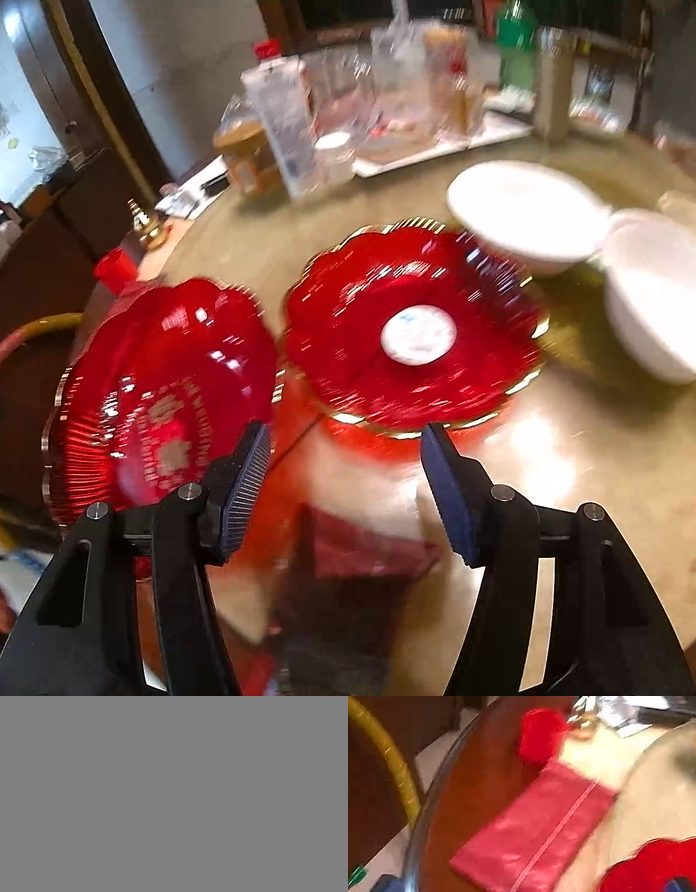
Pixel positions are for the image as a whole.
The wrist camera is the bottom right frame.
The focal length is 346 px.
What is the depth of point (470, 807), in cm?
32.1
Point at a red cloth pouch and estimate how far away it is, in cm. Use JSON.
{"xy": [539, 835], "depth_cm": 29.0}
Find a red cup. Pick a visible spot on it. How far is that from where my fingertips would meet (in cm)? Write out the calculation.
Where the fingertips would meet: pixel (534, 872), depth ≈ 13.1 cm
Red cup: pixel (539, 731), depth ≈ 37.0 cm
Forward = object depth - fingertip depth = 37.0 - 13.1 = 23.9 cm
Right of the fingertips ≈ 0.5 cm
Down from the fingertips ≈ -9.0 cm
Distance = sqrt(forward^2 + right^2 + down^2) = sqrt(23.9^2 + 0.5^2 + (-9.0)^2) = 25.5 cm
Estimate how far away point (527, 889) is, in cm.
25.4
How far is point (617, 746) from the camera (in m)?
0.45
